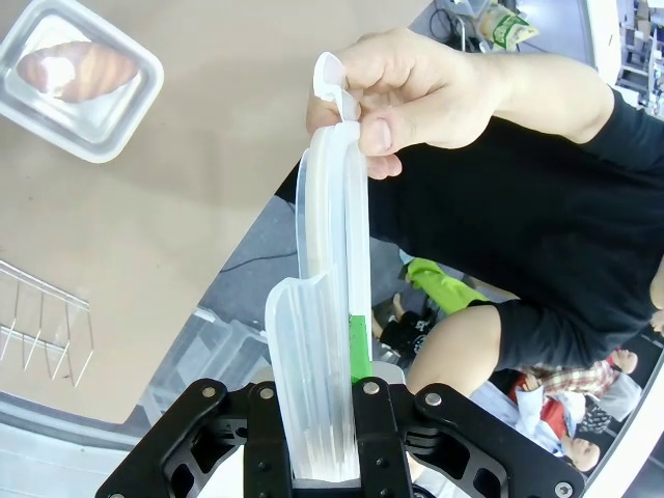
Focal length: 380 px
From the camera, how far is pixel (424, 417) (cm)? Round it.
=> Around 9 cm.
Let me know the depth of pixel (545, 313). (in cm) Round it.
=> Pixel (545, 313) sits about 46 cm away.
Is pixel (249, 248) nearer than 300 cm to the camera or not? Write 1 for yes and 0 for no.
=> 1
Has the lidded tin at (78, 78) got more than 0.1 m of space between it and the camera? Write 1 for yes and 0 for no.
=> 1
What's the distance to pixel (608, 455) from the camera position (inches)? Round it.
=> Approximately 113 in.
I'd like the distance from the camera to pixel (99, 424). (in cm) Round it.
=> It's 155 cm away.
